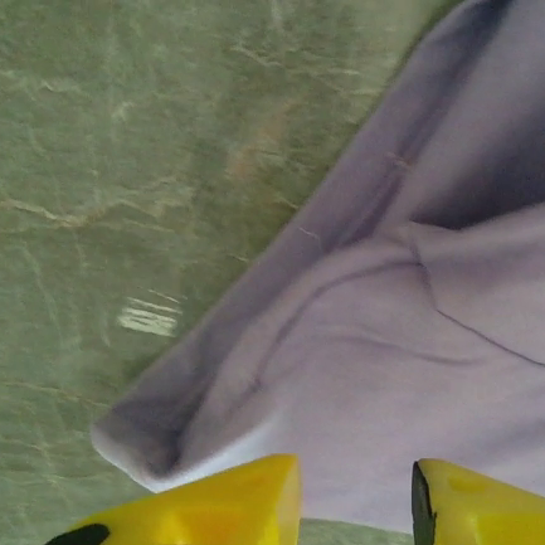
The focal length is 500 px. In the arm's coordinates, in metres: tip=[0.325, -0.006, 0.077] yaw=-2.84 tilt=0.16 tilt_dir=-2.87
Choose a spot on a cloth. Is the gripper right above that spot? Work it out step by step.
Cloth: at (509, 292)
Going straight down, the gripper lands at: (321, 331)
Error right in the image ≈ 0.055 m
Error up in the image ≈ 0.010 m
Image right, in the arm's axes = (cos(yaw), sin(yaw)) = (cos(-2.84), sin(-2.84)) = (-0.955, -0.297)
Image up, in the arm's axes = (-sin(yaw), cos(yaw)) = (0.297, -0.955)
Move = error right * image right + error up * image up = 0.055 * (-0.955, -0.297) + 0.010 * (0.297, -0.955) = (-0.050, -0.026) m
Target = tip + move = (0.325, -0.006) + (-0.050, -0.026) = (0.275, -0.032) m
Distance to move = sqrt((-0.050)^2 + (-0.026)^2) = 0.056 m
Lined up (within 0.02 m)? 0.056 >= 0.02, so no
